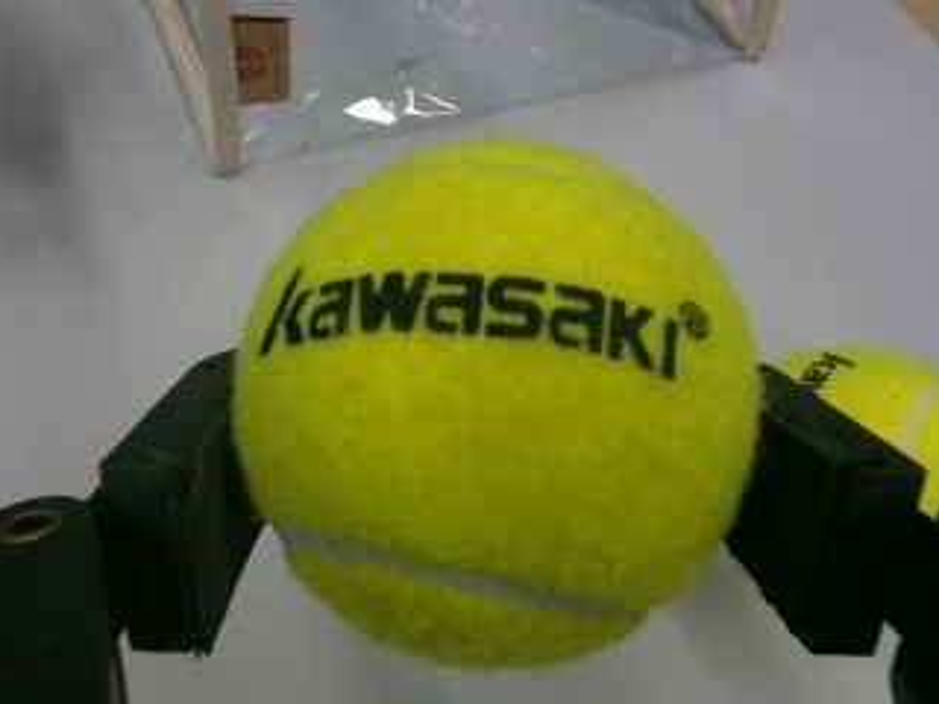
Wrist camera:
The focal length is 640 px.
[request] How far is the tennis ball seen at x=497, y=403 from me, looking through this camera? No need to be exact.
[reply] 58 millimeters
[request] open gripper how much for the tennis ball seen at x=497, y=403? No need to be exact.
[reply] 56 millimeters
